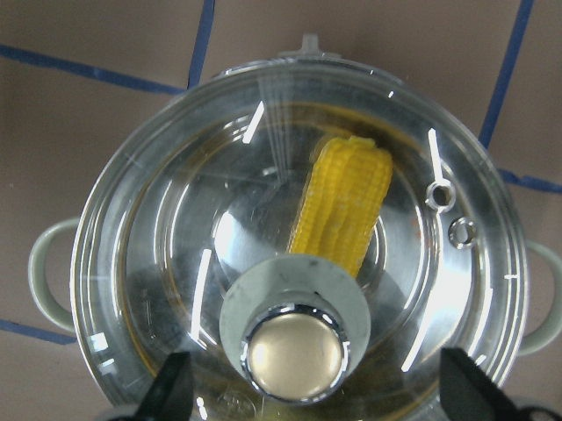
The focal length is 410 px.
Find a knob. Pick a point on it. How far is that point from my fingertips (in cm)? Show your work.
Where the fingertips would meet: at (312, 357), depth ~ 16.0 cm
Knob: at (294, 356), depth ~ 15.9 cm
Forward = object depth - fingertip depth = 15.9 - 16.0 = -0.1 cm
Right of the fingertips ~ -0.7 cm
Down from the fingertips ~ -0.1 cm
Total distance = sqrt(forward**2 + right**2 + down**2) = sqrt((-0.1)**2 + (-0.7)**2 + (-0.1)**2) = 0.7 cm
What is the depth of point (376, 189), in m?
0.245
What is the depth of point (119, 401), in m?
0.230
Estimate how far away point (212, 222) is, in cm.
30.0
